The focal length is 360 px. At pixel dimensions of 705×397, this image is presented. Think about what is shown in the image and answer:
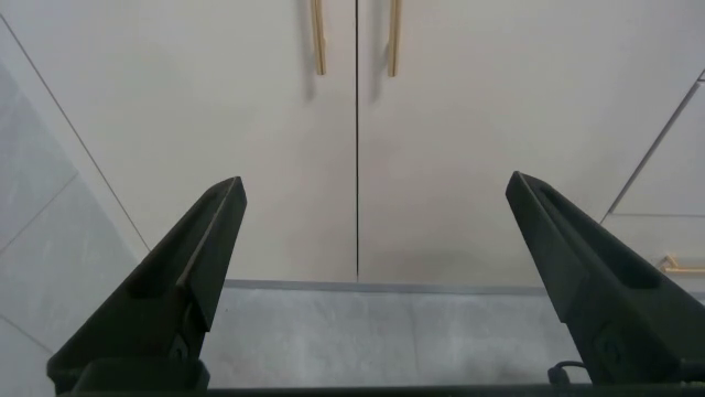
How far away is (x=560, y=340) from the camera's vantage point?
0.74 m

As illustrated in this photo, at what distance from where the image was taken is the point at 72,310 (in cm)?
52.8

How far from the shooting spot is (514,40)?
1.245 ft

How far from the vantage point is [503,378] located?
2.275 feet

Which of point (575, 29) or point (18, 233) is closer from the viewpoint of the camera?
point (575, 29)

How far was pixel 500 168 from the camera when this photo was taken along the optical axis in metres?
0.50

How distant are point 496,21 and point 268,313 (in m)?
0.68

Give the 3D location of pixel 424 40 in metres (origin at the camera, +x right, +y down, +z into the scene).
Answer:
(0.077, -0.170, 0.379)

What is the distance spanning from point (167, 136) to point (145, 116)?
0.03 metres

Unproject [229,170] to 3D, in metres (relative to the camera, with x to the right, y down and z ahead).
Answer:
(-0.170, -0.044, 0.503)

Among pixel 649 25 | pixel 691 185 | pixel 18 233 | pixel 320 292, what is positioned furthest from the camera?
pixel 320 292

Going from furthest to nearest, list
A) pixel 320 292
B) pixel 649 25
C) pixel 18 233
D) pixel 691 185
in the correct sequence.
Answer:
1. pixel 320 292
2. pixel 691 185
3. pixel 18 233
4. pixel 649 25

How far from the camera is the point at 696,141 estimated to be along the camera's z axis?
18.52 inches

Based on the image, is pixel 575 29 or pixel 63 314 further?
pixel 63 314

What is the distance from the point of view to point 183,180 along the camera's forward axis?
51.5 cm

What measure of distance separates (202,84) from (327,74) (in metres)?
0.15

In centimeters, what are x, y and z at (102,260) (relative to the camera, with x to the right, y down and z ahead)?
(-40.3, 9.6, 58.0)

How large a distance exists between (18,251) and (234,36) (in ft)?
1.25

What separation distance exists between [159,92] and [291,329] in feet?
1.74

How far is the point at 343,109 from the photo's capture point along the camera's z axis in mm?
436

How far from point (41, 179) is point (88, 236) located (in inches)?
4.62

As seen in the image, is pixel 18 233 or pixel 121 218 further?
pixel 121 218

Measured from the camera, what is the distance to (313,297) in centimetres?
80.3
